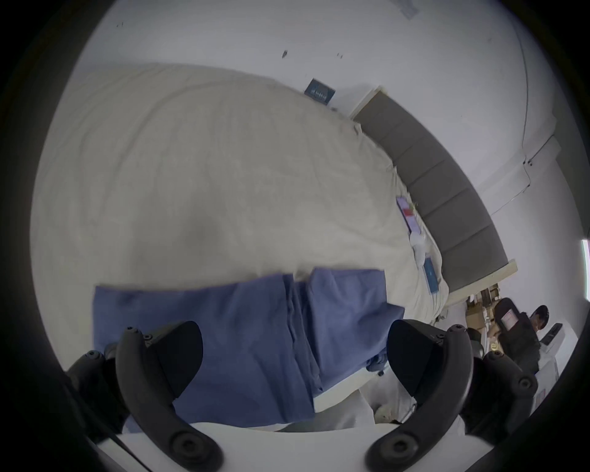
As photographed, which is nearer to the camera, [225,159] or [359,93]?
[225,159]

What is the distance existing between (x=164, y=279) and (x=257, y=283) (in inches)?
4.13

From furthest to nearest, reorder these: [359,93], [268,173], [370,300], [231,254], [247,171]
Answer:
[359,93]
[268,173]
[247,171]
[370,300]
[231,254]

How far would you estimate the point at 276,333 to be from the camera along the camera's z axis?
0.538 feet

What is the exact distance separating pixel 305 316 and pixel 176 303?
14.2 cm

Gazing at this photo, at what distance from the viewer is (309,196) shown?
1.084 ft

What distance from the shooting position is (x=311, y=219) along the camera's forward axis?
0.306m

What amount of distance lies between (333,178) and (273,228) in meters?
0.236

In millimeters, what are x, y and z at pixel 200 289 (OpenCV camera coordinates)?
(-104, 57, 167)

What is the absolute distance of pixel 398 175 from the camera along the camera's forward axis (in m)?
0.690

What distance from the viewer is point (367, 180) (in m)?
0.512

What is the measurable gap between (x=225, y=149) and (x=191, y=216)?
0.493 ft

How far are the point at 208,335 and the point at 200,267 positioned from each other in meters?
0.077

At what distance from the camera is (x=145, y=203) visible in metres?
0.165

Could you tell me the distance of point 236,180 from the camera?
256 mm

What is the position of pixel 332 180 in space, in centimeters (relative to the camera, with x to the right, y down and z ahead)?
(8.9, -13.6, 40.2)

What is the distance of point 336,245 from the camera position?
31.2 cm

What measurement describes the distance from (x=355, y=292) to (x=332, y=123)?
0.725 metres

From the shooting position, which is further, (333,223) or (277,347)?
(333,223)

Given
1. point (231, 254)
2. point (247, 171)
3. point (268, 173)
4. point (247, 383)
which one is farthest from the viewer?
point (268, 173)

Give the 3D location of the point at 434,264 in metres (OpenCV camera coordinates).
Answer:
(0.514, 0.104, 0.505)

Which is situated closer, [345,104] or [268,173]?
[268,173]

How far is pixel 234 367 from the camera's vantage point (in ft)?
0.436
